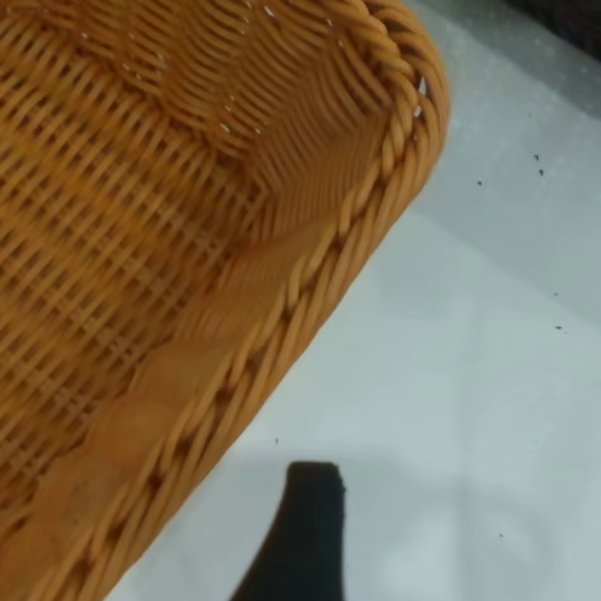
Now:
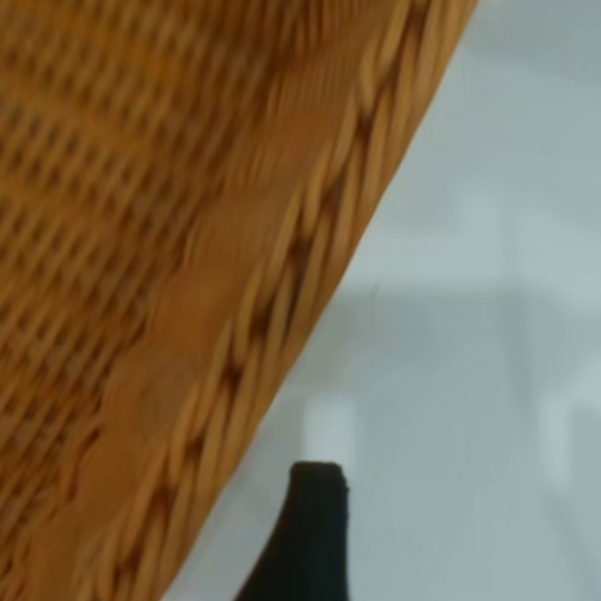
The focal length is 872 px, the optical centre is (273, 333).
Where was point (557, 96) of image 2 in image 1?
[445, 315]
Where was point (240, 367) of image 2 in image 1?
[163, 476]
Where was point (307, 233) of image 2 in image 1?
[231, 385]
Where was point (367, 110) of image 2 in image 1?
[291, 304]
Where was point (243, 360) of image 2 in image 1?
[166, 471]
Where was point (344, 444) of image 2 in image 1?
[233, 566]
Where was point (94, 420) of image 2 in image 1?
[24, 510]
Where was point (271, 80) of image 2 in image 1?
[228, 261]
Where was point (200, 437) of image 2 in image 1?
[121, 525]
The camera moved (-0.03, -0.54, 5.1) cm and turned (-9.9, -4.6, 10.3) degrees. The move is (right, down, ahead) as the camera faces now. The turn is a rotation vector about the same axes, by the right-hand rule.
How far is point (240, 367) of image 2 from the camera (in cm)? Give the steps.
In image 1: (163, 476)
Lens distortion: small
Without the rotation = (163, 476) rotated by (9.9, 4.6, -10.3) degrees = (248, 335)
Disparity in y = 335 - 367 = -32 px
Pixels from centre = 335 - 333 = 2 px
Depth = (focal length * move down - pixels from centre * move ahead) / disparity = (872 * (-0.54) - 2 * 5.1) / (-32) = (-470.88 - 10.2) / (-32) = -481.08 / (-32) = 15.0 cm
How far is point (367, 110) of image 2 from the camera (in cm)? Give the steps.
In image 1: (291, 304)
Lens distortion: small
Without the rotation = (291, 304) rotated by (9.9, 4.6, -10.3) degrees = (343, 142)
Disparity in y = 142 - 110 = 32 px
Pixels from centre = 142 - 333 = -191 px
Depth = (focal length * move down - pixels from centre * move ahead) / disparity = (872 * (-0.54) - (-191) * 5.1) / 32 = (-470.88 - (-974.1)) / 32 = 503.22 / 32 = 15.7 cm
